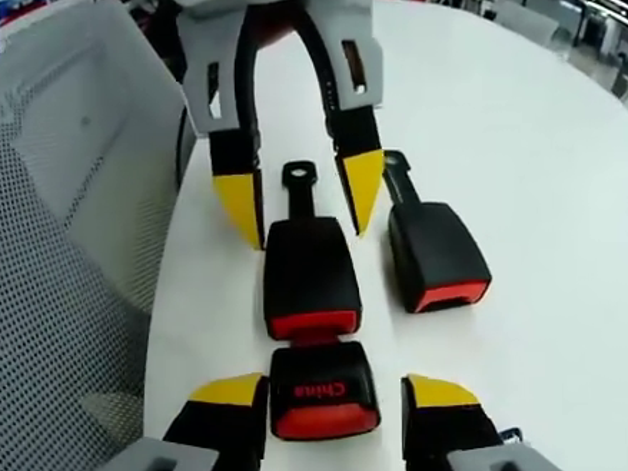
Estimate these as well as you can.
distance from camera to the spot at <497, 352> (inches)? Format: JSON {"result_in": 6.3}
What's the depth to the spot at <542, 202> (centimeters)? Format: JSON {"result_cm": 24.4}
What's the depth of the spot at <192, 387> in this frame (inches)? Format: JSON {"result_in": 6.0}
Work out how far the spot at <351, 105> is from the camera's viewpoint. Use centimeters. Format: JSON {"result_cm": 14.4}
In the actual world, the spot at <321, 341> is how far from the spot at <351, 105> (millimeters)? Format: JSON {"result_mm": 123}
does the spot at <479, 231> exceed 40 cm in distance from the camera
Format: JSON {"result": false}
